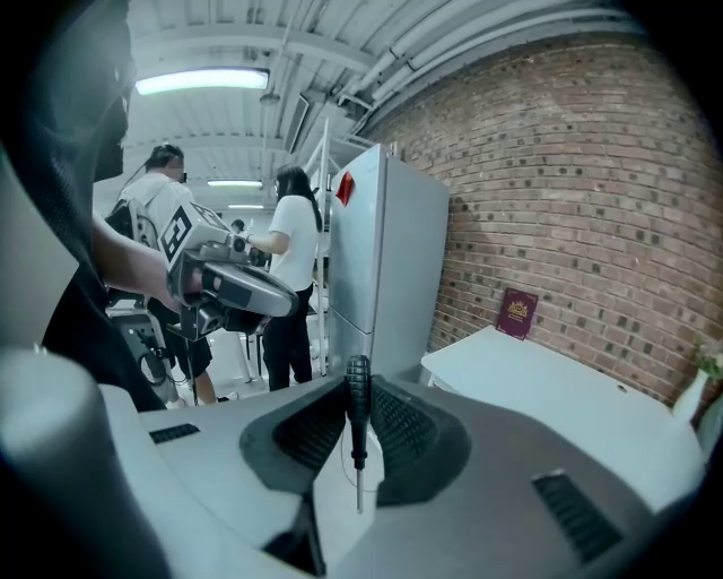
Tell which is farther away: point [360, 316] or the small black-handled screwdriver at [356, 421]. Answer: point [360, 316]
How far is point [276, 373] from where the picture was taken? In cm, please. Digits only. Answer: 95.7
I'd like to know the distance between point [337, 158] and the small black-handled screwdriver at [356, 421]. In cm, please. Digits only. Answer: 157.9
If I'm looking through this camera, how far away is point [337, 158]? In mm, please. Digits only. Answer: 1162
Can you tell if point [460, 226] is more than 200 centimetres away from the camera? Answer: nope
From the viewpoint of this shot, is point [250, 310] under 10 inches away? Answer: yep
